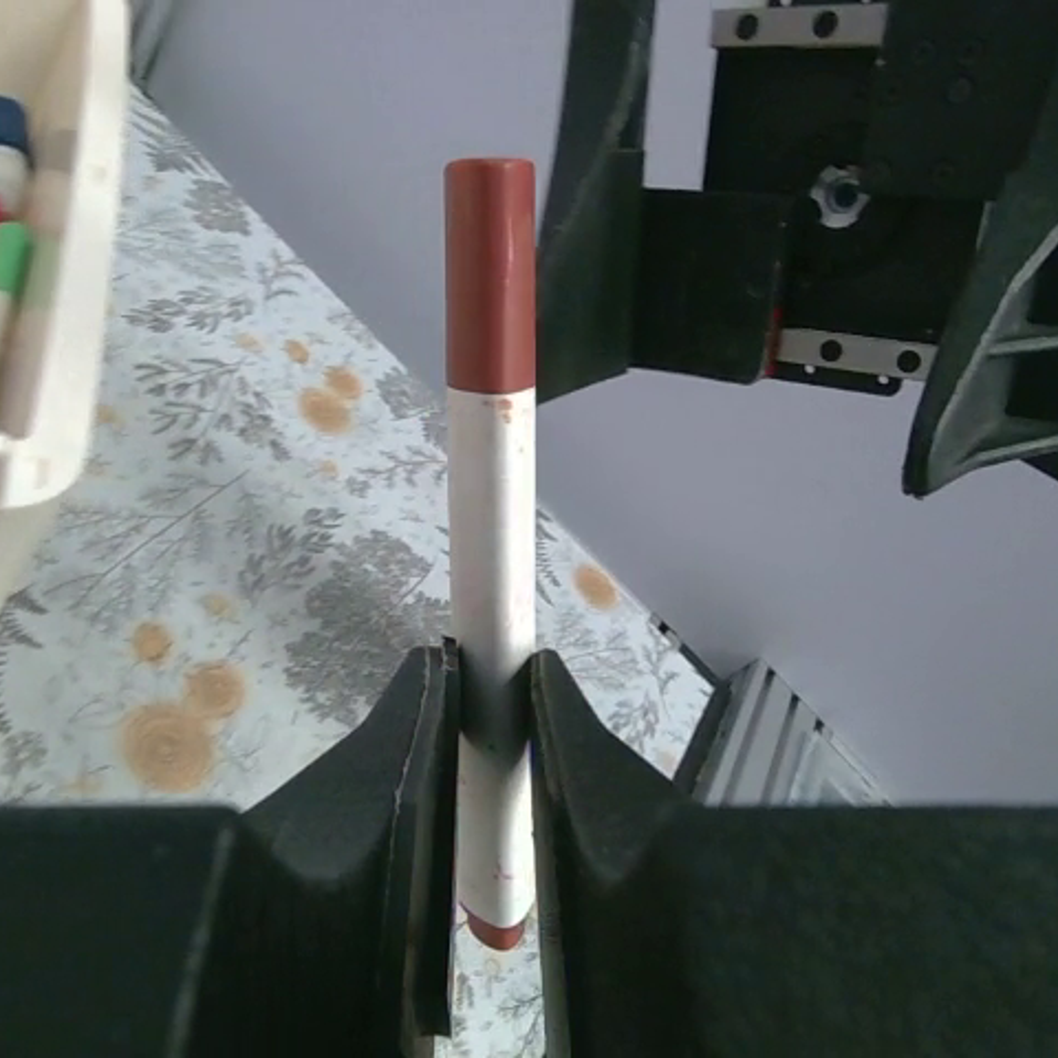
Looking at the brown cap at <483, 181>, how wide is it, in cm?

I'd say 1.2 cm.

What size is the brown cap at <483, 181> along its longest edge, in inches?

1.2 in.

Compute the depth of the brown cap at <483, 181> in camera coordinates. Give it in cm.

Close to 12.0 cm.

